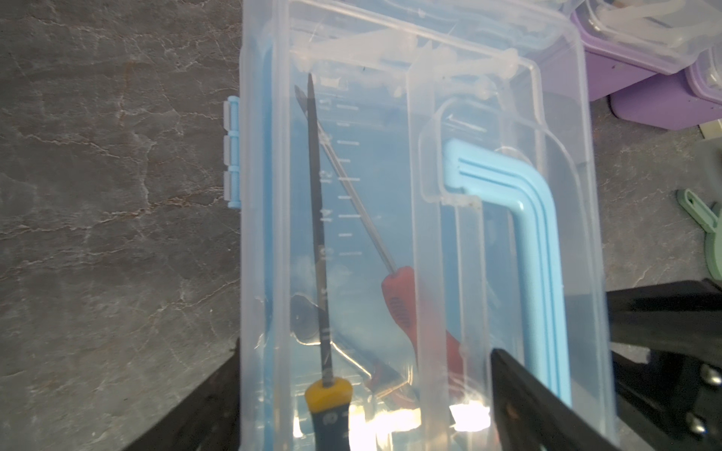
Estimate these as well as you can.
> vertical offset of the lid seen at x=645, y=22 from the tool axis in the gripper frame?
Up: 12.9cm
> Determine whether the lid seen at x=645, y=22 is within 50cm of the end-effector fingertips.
Yep
